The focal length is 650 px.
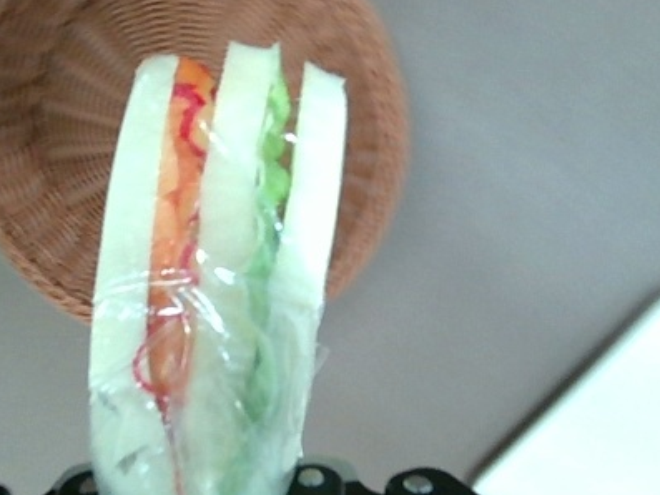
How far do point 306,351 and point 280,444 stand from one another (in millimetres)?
18

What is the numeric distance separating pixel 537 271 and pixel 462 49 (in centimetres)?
17.9

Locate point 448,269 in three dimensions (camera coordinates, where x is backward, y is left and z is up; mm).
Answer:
(-499, -90, -17)

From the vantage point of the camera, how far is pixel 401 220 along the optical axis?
48.5 centimetres

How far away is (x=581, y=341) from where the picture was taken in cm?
52.0

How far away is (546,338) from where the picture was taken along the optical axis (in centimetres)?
51.9

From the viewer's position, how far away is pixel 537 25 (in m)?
0.440

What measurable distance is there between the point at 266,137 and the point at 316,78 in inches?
0.87

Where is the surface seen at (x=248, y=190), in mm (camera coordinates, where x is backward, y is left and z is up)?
(-133, 17, 12)

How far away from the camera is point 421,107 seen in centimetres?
45.7

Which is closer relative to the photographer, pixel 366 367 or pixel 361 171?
pixel 361 171

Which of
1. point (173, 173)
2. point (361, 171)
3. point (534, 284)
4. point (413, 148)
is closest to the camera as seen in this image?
point (173, 173)

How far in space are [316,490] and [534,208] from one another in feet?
1.331

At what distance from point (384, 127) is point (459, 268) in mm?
144

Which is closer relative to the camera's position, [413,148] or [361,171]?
[361,171]

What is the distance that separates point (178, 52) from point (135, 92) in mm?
317

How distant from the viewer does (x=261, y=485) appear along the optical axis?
119 mm

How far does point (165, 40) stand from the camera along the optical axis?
43.5 cm

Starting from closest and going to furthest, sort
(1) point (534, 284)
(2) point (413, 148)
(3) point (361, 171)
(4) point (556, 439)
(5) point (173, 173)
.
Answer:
(5) point (173, 173), (3) point (361, 171), (2) point (413, 148), (1) point (534, 284), (4) point (556, 439)

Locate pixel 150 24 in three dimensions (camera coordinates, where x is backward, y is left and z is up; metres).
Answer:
(-0.430, 0.123, 0.154)

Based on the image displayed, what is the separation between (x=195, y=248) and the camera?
0.416ft

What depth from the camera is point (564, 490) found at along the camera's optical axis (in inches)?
22.24

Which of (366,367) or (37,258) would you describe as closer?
(37,258)
